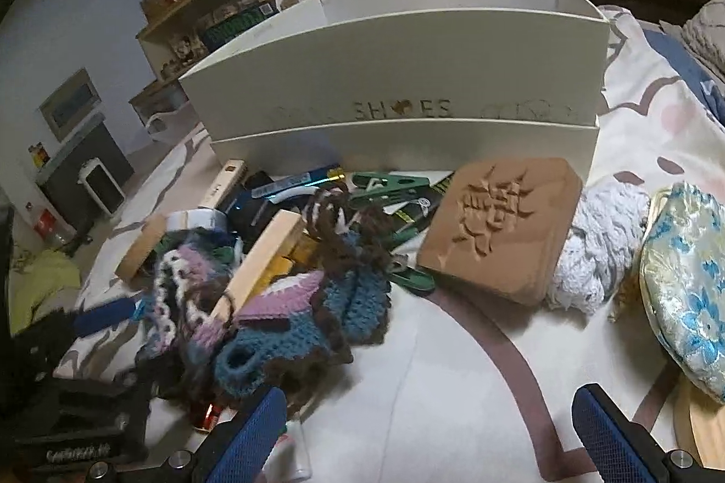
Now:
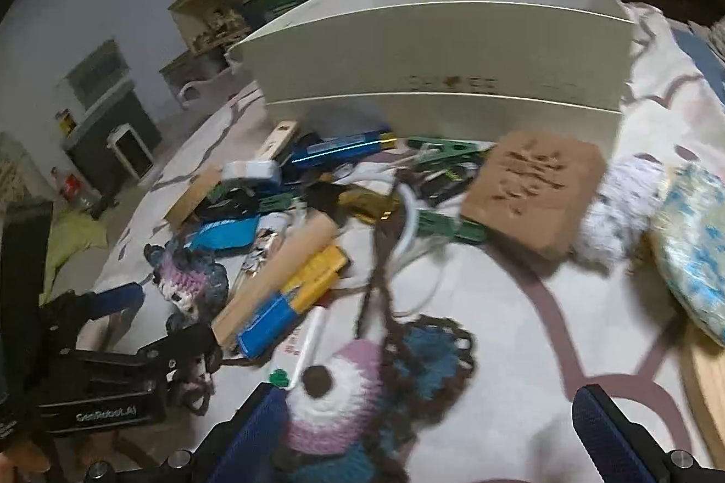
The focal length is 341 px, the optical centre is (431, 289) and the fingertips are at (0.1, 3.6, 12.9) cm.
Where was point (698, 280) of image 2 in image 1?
[696, 333]
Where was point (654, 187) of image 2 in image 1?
[640, 215]
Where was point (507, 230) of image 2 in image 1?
[471, 277]
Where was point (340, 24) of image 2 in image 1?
[290, 46]
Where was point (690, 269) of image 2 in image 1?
[687, 321]
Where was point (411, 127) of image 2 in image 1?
[362, 160]
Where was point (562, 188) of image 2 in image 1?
[532, 216]
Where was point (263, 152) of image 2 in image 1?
[209, 198]
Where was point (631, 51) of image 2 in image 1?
[604, 54]
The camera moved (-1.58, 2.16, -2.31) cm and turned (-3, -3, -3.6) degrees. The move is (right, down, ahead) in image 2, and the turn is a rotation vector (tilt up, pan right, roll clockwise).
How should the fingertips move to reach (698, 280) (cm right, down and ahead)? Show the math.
Match in image 1: (696, 333)
Lens distortion: too large to triangulate
Depth ≈ 11.7 cm
Right of the camera ≈ 12.0 cm
Down from the camera ≈ -0.4 cm
Offset = (right, down, depth) - fingertips = (12.0, -0.4, 11.7) - (0.1, 3.6, 12.9) = (11.9, -4.0, -1.2) cm
If I closed now, would that point be between the fingertips? no
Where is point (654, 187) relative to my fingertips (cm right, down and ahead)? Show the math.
Match in image 1: (640, 215)
Lens distortion: too large to triangulate
Depth ≈ 15.3 cm
Right of the camera ≈ 12.5 cm
Down from the camera ≈ -5.7 cm
Offset = (right, down, depth) - fingertips = (12.5, -5.7, 15.3) - (0.1, 3.6, 12.9) = (12.4, -9.3, 2.4) cm
If I closed now, would that point be between the fingertips? no
